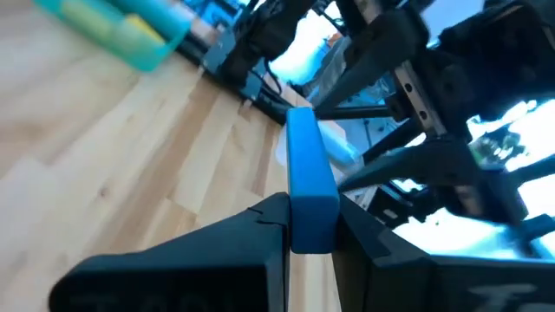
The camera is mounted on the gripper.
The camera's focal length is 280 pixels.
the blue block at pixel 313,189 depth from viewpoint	8.6 centimetres
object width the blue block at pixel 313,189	1.4 centimetres
